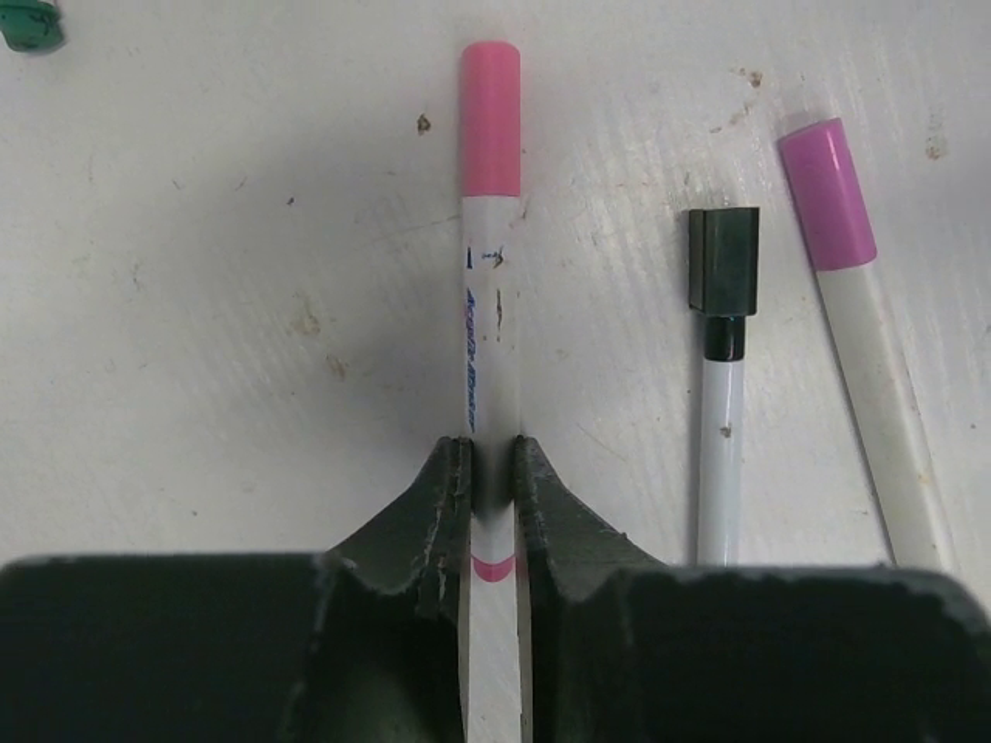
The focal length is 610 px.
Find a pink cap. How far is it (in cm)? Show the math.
Position in the image: (816, 158)
Edges: (808, 127), (847, 267)
Span in pixels = √((847 − 808)² + (267 − 127)²) = 145 px
Physical span ≈ 3.1 cm
Depth = focal length × physical span ÷ span in pixels = 610 × 3.1 ÷ 145 = 13.0 cm
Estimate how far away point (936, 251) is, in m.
0.136
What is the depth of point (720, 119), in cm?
13.1
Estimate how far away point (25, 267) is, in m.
0.146
